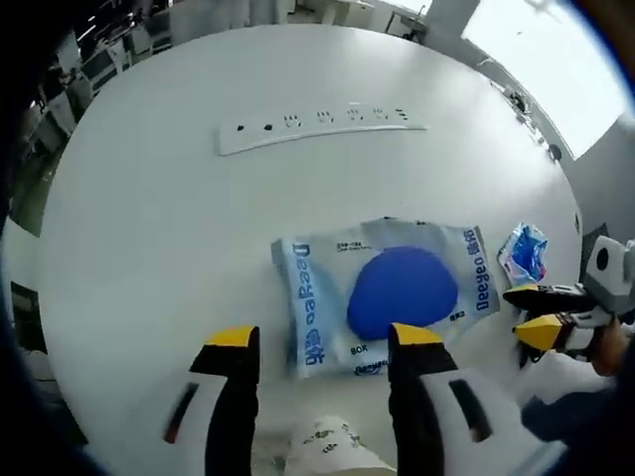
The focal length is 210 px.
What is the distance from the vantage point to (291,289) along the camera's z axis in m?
0.132

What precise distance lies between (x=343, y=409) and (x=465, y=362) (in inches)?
5.53

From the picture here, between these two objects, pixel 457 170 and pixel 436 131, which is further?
pixel 436 131

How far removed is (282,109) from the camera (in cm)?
22.9

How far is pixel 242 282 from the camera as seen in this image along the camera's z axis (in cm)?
15.5

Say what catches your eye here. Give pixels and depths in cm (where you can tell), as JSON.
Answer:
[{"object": "white table", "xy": [149, 249], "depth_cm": 14.7}, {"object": "long white power strip", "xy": [317, 124], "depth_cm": 22.7}, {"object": "blue tissue pack", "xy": [523, 252]}, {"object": "white printed cup", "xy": [328, 445]}, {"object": "clear Deeyeo bag", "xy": [386, 294]}]

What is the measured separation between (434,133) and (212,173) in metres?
0.315

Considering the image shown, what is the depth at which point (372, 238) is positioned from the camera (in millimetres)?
171

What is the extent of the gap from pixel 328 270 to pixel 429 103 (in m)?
0.378

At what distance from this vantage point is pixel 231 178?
7.28 inches

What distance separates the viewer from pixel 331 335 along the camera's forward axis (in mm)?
141

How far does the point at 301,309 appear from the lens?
0.430 feet

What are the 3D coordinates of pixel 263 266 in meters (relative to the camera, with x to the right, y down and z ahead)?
(-0.049, 0.024, 0.163)

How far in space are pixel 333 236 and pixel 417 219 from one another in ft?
0.323

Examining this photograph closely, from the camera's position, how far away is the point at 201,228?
0.536 ft

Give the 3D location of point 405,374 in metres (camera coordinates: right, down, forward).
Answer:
(0.034, 0.058, 0.069)

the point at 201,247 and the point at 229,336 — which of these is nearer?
the point at 229,336

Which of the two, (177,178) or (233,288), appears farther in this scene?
(177,178)
